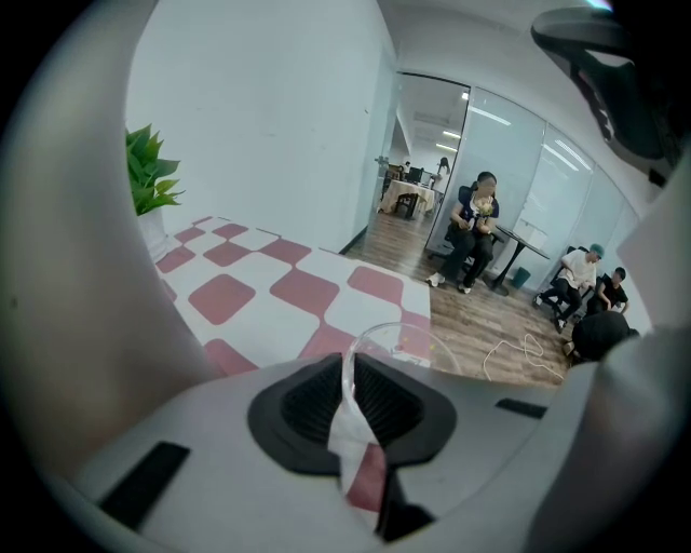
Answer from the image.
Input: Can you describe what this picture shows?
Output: A gripper holds a clear object near a table with a checked cloth and a potted plant, while several people sit in an office with glass walls behind it.
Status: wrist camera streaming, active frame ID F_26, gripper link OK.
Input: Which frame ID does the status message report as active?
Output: The active frame ID is F_26.
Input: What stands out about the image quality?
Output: Wide fisheye distortion with dark corners.
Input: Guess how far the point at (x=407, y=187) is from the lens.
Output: 2917 mm from the camera.
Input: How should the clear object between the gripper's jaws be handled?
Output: Grip gently and keep it steady.
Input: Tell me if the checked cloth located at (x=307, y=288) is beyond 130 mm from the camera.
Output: Yes
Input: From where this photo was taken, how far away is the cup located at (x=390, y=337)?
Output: 128 mm.
